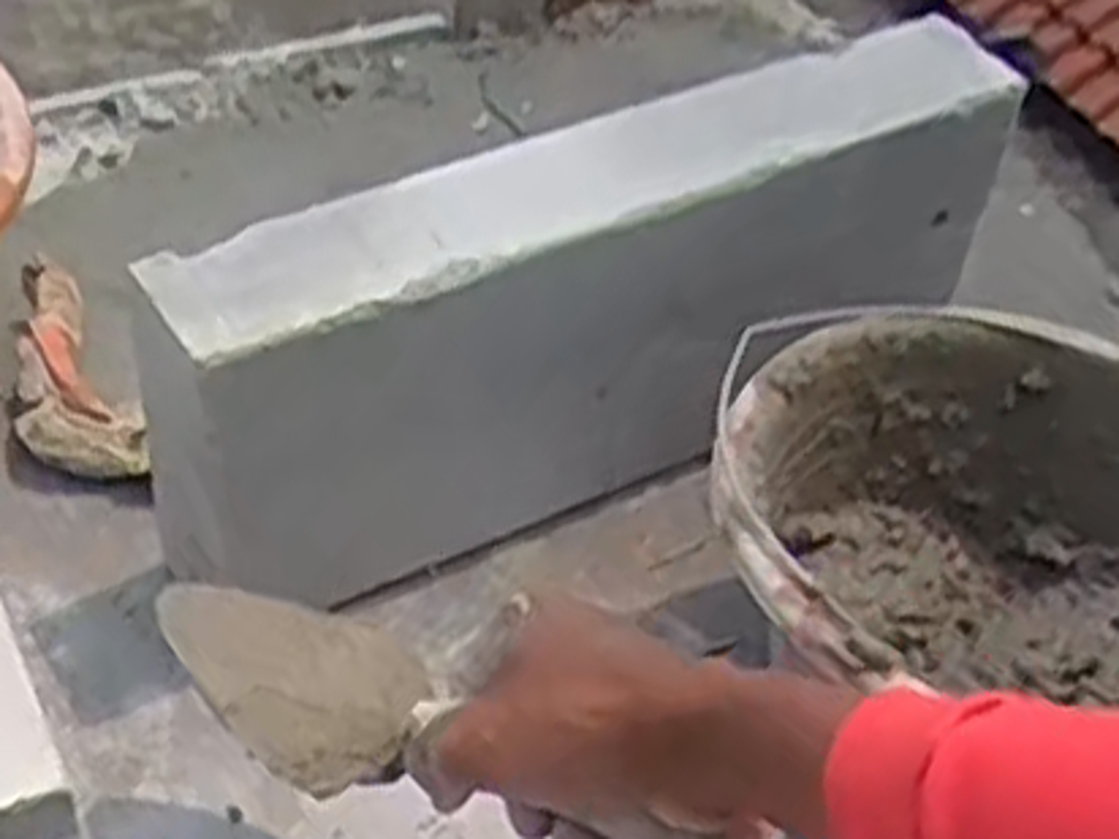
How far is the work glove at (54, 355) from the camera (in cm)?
96.8
